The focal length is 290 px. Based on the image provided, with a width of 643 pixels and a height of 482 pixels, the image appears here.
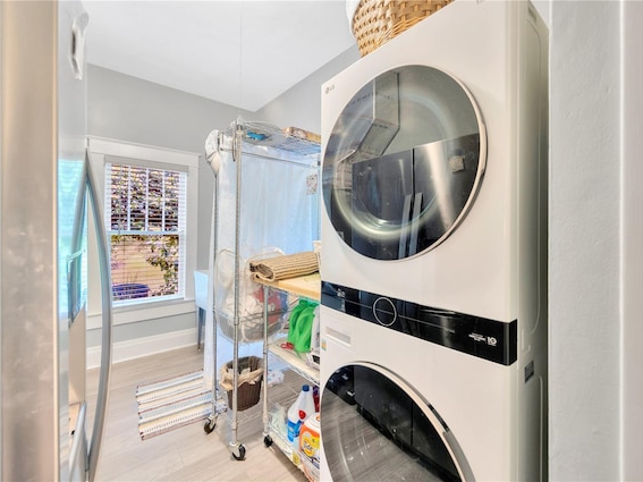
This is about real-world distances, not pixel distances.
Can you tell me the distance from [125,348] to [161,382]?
62cm

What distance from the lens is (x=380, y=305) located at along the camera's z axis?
2.76 feet

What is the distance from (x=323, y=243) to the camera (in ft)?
3.42

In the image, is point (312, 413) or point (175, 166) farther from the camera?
point (175, 166)

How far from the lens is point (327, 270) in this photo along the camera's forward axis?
3.36ft

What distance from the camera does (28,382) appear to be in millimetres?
344

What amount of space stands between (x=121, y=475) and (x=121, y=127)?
2579 mm

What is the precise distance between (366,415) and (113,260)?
2.67 meters

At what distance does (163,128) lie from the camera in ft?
9.13

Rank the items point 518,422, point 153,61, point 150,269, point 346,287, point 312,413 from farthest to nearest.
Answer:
point 150,269 → point 153,61 → point 312,413 → point 346,287 → point 518,422

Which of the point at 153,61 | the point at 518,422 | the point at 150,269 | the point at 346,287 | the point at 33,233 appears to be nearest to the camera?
the point at 33,233

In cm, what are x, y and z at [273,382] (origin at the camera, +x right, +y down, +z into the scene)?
(-35, 104, 214)

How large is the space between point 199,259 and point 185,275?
20 cm

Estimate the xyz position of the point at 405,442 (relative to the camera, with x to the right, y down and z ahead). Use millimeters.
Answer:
(234, 562, 811)

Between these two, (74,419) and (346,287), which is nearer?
(74,419)

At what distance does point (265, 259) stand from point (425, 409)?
1.14m

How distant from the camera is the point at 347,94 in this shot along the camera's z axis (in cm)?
94

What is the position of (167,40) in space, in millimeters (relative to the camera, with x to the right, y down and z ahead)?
(-1110, -1444, 2085)

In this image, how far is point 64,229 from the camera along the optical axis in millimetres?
398

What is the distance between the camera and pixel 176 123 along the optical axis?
2843mm

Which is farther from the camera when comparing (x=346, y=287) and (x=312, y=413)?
(x=312, y=413)

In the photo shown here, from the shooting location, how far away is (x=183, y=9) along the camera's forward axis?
1789 millimetres
